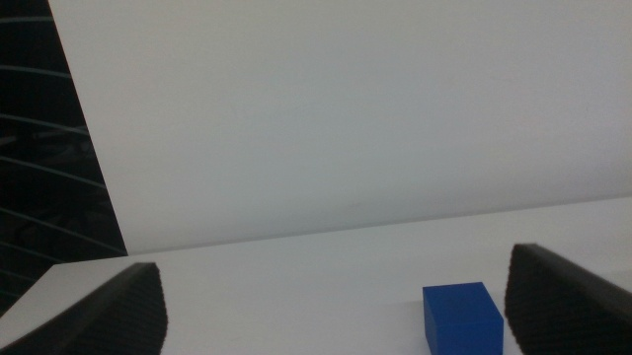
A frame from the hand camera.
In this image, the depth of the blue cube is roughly 33.3 cm.
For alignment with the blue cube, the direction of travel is right.
